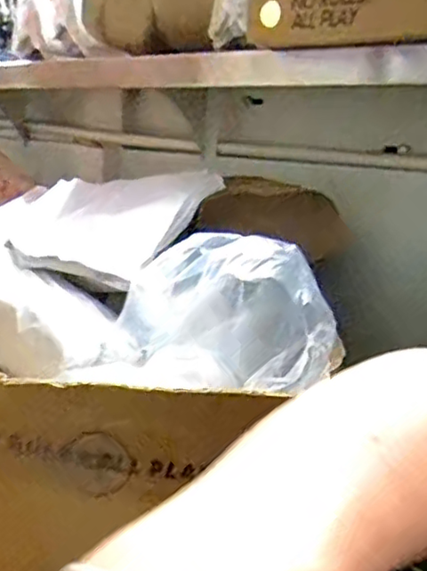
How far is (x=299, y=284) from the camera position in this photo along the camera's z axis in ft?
1.758

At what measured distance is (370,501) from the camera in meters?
0.165

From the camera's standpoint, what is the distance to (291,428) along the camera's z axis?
0.190 meters

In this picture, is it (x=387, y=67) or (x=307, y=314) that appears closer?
(x=307, y=314)

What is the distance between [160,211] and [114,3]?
32.4cm

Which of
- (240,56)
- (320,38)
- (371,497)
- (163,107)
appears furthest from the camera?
(163,107)

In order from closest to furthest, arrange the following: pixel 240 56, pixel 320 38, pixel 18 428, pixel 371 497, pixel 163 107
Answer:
pixel 371 497 → pixel 18 428 → pixel 320 38 → pixel 240 56 → pixel 163 107

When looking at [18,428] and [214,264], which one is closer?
[18,428]

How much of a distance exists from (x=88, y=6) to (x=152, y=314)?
53.7 cm

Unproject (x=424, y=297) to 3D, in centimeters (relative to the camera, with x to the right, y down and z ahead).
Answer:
(33.6, 2.5, 101.2)

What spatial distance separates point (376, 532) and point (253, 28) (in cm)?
70.5

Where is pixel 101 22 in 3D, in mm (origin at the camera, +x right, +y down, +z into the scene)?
(-159, -362, 942)

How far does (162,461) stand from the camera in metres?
0.433

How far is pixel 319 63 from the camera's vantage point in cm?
77.1

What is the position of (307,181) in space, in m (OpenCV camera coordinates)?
(0.152, -0.162, 1.061)

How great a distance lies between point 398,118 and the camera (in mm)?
888

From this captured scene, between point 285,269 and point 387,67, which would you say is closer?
point 285,269

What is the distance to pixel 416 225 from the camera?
0.939 meters

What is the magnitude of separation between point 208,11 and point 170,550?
0.852 m

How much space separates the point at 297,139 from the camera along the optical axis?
1.034 m

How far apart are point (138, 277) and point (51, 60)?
2.167ft

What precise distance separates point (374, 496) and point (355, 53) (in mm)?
648

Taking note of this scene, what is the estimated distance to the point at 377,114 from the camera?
0.912 meters
